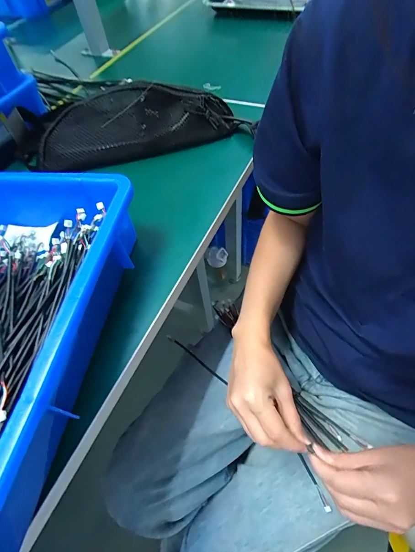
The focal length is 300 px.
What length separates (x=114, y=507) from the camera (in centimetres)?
37.4

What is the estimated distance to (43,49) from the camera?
0.70 m

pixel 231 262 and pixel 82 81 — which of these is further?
pixel 231 262

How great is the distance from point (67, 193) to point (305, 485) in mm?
453

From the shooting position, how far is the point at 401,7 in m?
0.18

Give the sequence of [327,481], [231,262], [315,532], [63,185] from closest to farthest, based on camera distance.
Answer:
[327,481]
[63,185]
[315,532]
[231,262]

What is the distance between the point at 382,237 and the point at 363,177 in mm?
63

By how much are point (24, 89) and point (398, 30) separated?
0.49 meters

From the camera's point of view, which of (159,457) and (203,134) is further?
(203,134)

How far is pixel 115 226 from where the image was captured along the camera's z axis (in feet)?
0.90

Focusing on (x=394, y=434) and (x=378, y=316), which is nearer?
(x=378, y=316)

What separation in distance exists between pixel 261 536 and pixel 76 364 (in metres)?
0.34

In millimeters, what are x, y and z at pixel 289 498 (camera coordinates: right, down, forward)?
(105, 283, 384)

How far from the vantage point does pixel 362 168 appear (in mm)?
239

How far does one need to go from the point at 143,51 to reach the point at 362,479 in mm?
1003

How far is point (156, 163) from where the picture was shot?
0.43 m

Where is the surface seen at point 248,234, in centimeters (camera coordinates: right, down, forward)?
(14.2, -14.3, 103.5)

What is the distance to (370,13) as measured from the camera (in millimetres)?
194

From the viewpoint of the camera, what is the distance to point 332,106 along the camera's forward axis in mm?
225

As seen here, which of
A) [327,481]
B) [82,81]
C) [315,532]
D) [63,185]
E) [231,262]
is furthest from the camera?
[231,262]

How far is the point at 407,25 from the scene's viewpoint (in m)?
0.19

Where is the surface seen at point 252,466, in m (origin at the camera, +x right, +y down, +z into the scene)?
(0.064, 0.271, 0.429)

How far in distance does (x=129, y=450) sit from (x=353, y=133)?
431 millimetres
